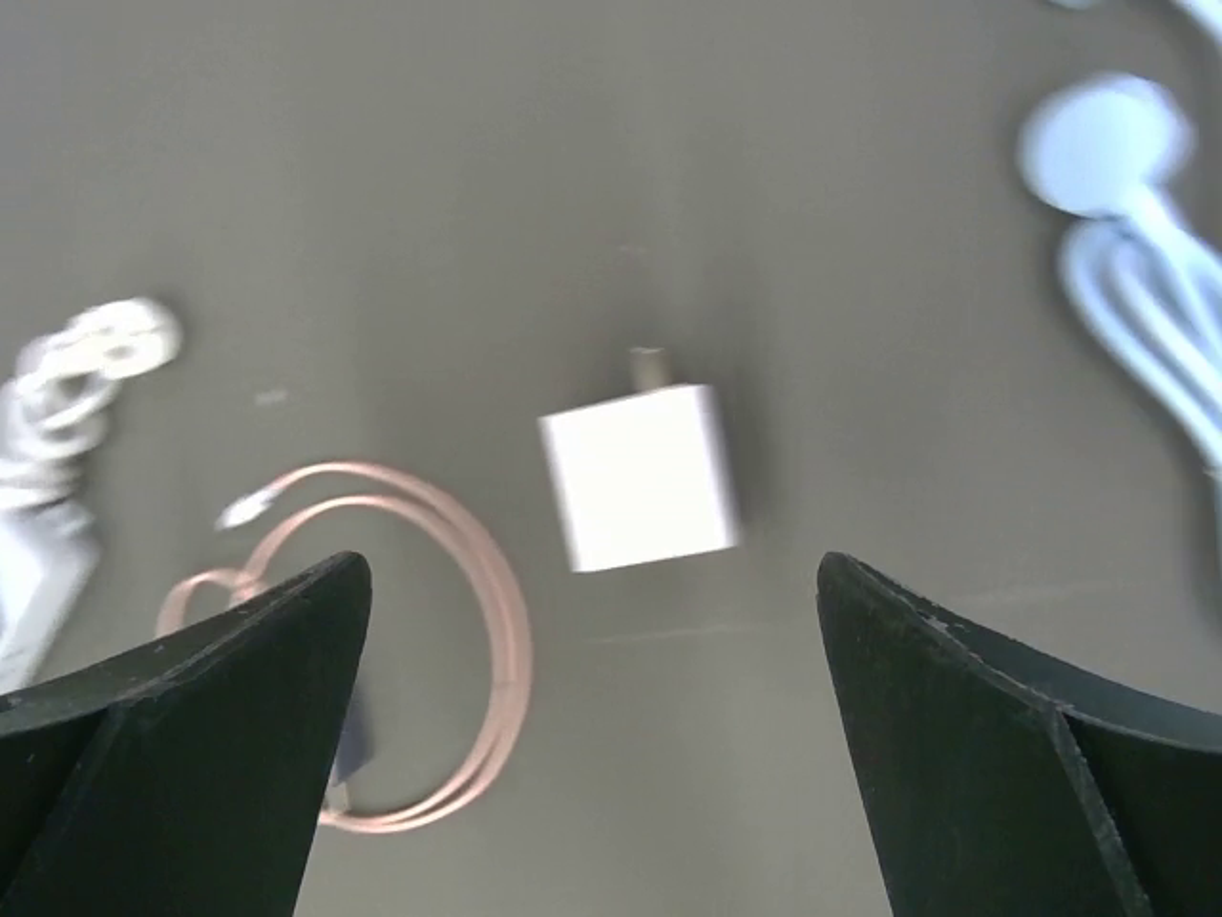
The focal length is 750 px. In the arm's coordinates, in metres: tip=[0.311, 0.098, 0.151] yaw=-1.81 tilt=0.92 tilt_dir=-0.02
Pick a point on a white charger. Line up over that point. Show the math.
White charger: at (638, 459)
Going straight down, the gripper lands at: (680, 530)
Offset right in the picture ≈ -0.014 m
Offset up in the picture ≈ 0.023 m
Picture right, in the arm's axes = (cos(yaw), sin(yaw)) = (cos(-1.81), sin(-1.81)) = (-0.237, -0.972)
Picture up, in the arm's axes = (-sin(yaw), cos(yaw)) = (0.972, -0.237)
Move = offset right · picture right + offset up · picture up = -0.014 · (-0.237, -0.972) + 0.023 · (0.972, -0.237) = (0.026, 0.008) m
Goal = tip + move = (0.311, 0.098) + (0.026, 0.008) = (0.337, 0.106) m
Length of the move = √(0.026² + 0.008²) = 0.027 m
Lined up already (within 0.02 m)? 0.027 ≥ 0.02, so no
